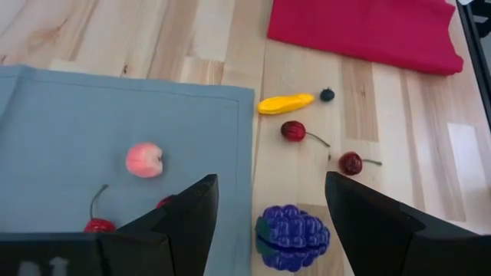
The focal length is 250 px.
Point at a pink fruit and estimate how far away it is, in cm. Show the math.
Location: (143, 157)
Opposite edges: (126, 160), (162, 160)
Size in the image = 162 - 126 = 36 px
Actual size ~ 2.9 cm
Distance = focal length * actual size / size in the image = 250 * 2.9 / 36 = 20.1 cm
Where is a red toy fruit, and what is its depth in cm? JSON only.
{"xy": [100, 225], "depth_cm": 19.6}
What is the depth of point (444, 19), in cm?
33.0
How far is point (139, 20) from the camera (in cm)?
28.7
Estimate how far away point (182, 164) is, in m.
0.236
